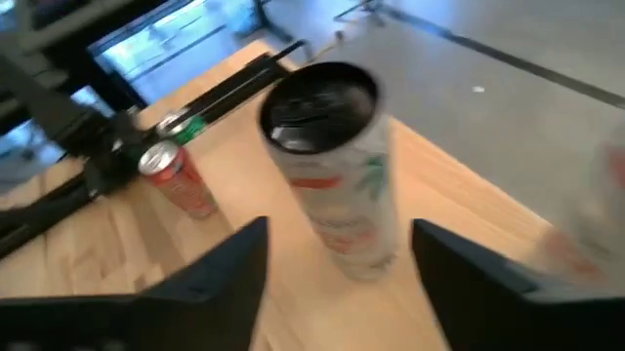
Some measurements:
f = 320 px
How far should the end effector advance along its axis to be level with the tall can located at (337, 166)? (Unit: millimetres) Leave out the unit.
37
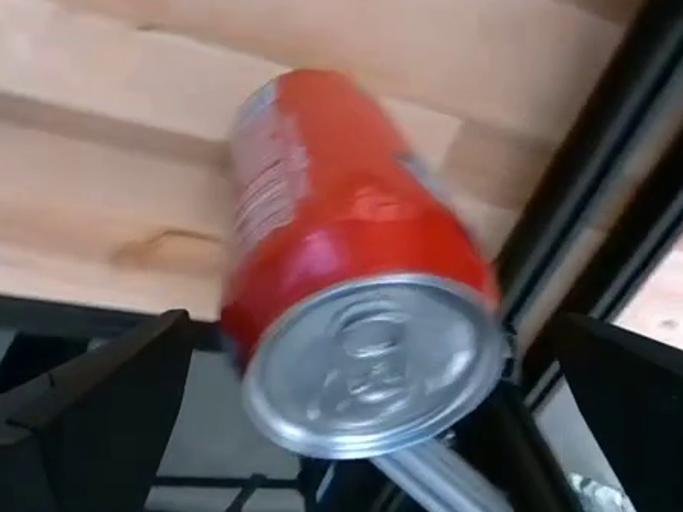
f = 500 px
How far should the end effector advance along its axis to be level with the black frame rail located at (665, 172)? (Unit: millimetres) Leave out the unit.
125
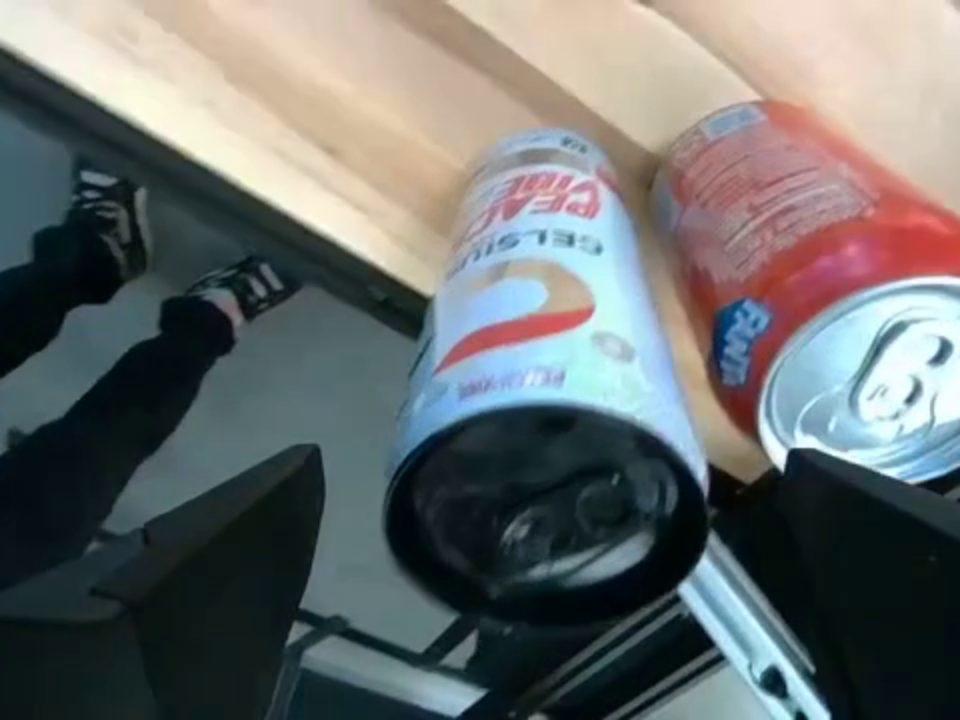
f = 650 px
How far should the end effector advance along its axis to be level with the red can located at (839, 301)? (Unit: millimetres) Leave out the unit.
25
